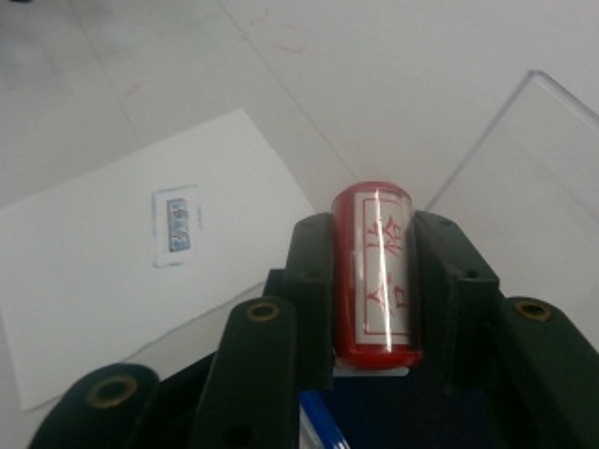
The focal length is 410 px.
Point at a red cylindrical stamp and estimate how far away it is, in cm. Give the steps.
Position in the image: (371, 208)
Edge pixels: (367, 182), (378, 367)
Apparent span = √((378 - 367)² + (367 - 182)²) = 185 px
Physical span ≈ 4.5 cm
Distance = focal length · physical span / apparent span = 410 · 4.5 / 185 = 10.0 cm
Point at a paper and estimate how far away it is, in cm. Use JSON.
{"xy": [102, 287], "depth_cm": 18.7}
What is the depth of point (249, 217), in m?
0.206
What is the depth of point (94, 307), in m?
0.182
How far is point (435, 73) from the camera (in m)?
0.261
